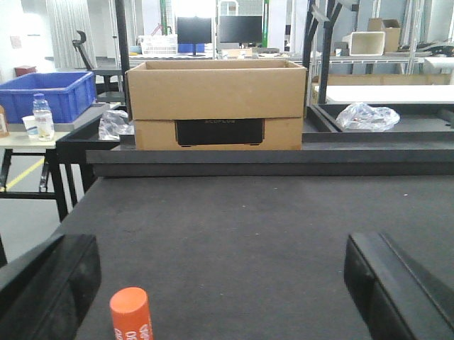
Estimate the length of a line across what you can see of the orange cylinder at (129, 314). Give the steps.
True size ≈ 4.5 cm
Endpoints: (112, 317), (149, 312)
Size in pixels = √((149 - 112)² + (317 - 312)²) = 37 px
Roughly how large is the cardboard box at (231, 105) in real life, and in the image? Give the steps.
True size ≈ 44.6 cm
Endpoints: (131, 105), (302, 105)
Size in pixels = 302 - 131 = 171 px
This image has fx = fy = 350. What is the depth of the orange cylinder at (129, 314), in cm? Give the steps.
Depth = focal length · true size / size in pixels = 350 · 4.5 / 37 = 42.6 cm
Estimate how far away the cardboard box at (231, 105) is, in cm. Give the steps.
Depth = focal length · true size / size in pixels = 350 · 44.6 / 171 = 91.3 cm
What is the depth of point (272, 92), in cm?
92.4
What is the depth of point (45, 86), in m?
1.862
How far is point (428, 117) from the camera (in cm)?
188.9
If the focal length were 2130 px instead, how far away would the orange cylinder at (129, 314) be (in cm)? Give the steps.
Depth = focal length · true size / size in pixels = 2130 · 4.5 / 37 = 259.1 cm
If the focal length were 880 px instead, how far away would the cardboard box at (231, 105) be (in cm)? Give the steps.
Depth = focal length · true size / size in pixels = 880 · 44.6 / 171 = 229.5 cm
